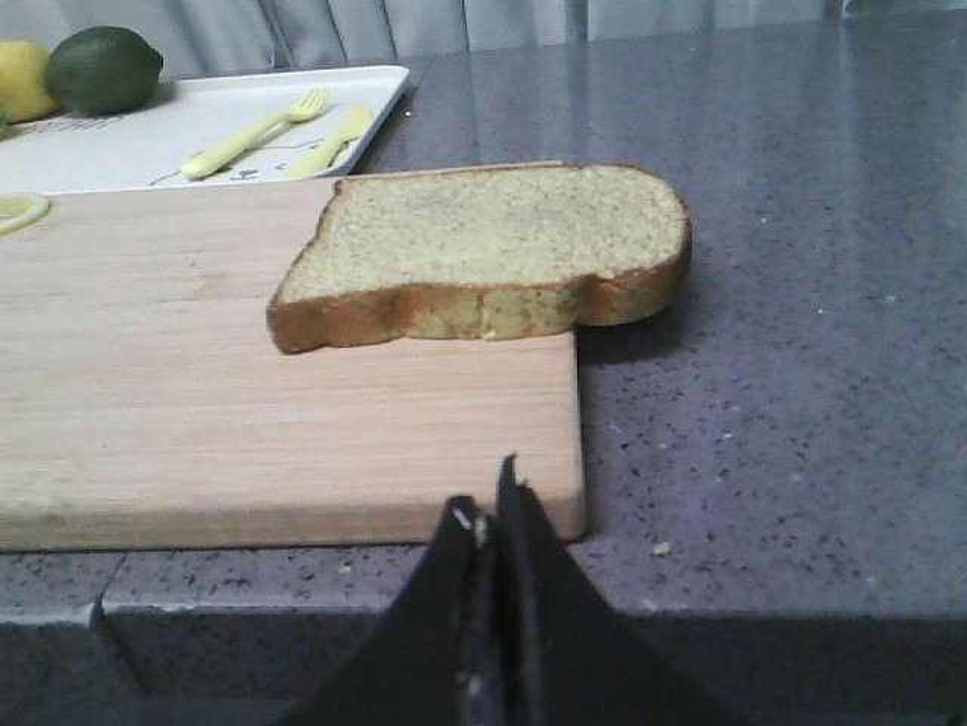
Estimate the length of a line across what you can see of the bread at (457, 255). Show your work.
Physical size ≈ 14.0 cm
Endpoints: (291, 266), (689, 240)
Apparent size = √((689 - 291)² + (266 - 240)²) = 399 px
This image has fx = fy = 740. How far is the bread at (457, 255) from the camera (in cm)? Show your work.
Depth = focal length · physical size / apparent size = 740 · 14.0 / 399 = 26.0 cm
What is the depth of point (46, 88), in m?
0.604
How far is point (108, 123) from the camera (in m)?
0.590
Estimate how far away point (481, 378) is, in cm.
22.8
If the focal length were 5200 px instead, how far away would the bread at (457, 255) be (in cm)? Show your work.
Depth = focal length · physical size / apparent size = 5200 · 14.0 / 399 = 182.5 cm
